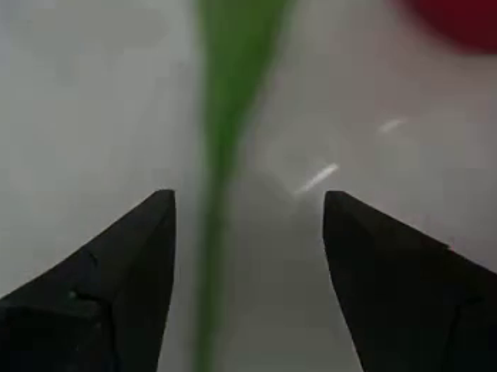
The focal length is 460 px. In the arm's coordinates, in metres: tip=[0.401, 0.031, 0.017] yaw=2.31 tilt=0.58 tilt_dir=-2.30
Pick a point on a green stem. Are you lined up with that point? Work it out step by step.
Green stem: at (227, 116)
Going straight down, the gripper lands at: (259, 216)
Offset right in the picture ~ -0.008 m
Offset up in the picture ~ 0.027 m
Picture right, in the arm's axes = (cos(yaw), sin(yaw)) = (cos(2.31), sin(2.31)) = (-0.674, 0.739)
Picture up, in the arm's axes = (-sin(yaw), cos(yaw)) = (-0.739, -0.674)
Move = offset right * picture right + offset up * picture up = -0.008 * (-0.674, 0.739) + 0.027 * (-0.739, -0.674) = (-0.015, -0.024) m
New position = tip + move = (0.401, 0.031) + (-0.015, -0.024) = (0.386, 0.007) m
Length of the move = sqrt((-0.015)**2 + (-0.024)**2) = 0.028 m
Lined up (within 0.02 m)? 0.028 >= 0.02, so no
